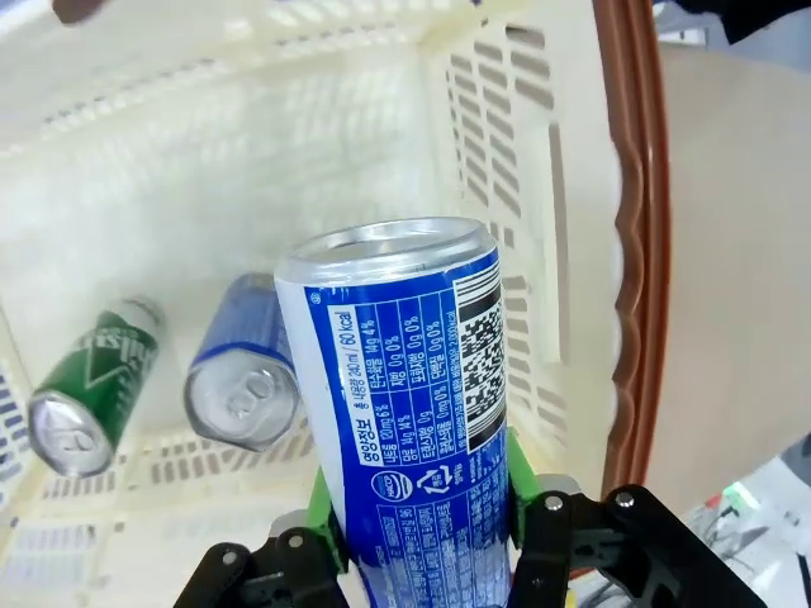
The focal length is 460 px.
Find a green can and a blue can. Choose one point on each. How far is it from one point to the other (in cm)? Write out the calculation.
Green can: pixel (90, 386), depth ≈ 17.8 cm
Blue can: pixel (411, 437), depth ≈ 9.2 cm
Gap in the image plane ≈ 15.3 cm
Depth gap = 17.8 - 9.2 = 8.6 cm
Total distance = √(gap in the image plane² + depth gap²) = √(15.3² + 8.6²) = 17.6 cm
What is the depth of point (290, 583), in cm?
8.4
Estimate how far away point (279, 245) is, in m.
0.29
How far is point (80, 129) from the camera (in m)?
0.22
